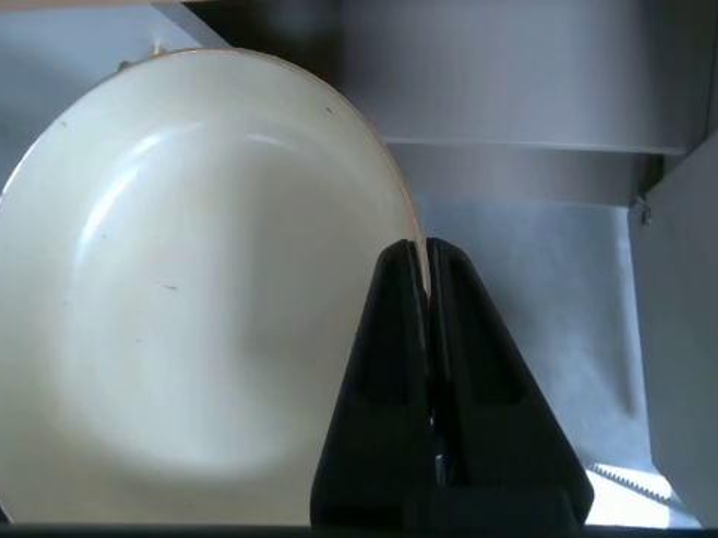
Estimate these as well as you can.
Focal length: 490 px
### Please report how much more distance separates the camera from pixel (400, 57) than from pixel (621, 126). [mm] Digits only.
83

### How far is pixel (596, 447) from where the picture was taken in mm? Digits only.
855

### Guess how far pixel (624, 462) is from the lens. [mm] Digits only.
838

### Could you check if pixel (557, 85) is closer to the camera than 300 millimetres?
no

